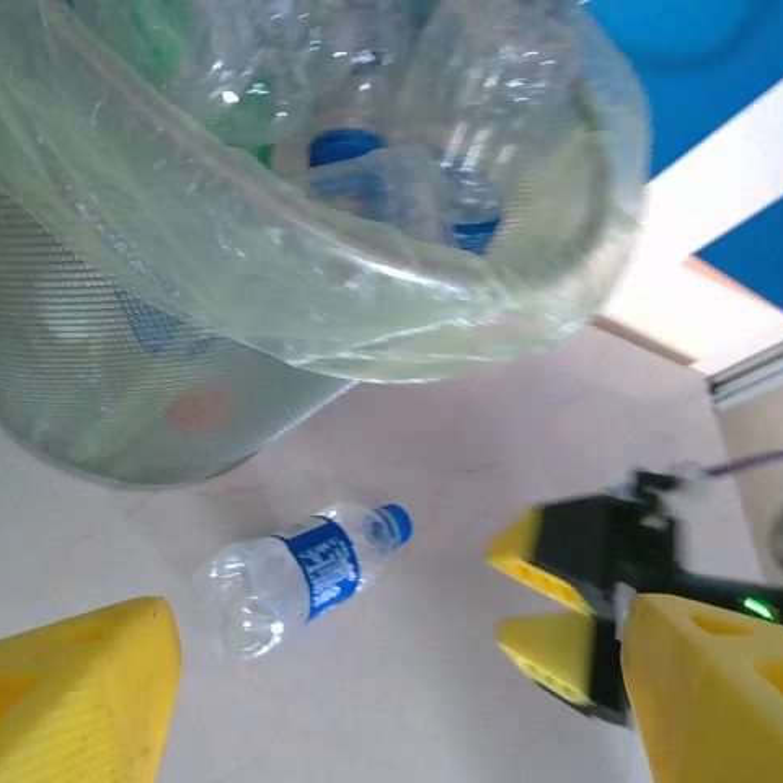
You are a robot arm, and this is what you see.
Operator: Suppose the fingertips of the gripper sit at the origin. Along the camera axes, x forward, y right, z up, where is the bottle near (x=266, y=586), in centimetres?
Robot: (25.4, -6.8, -7.1)
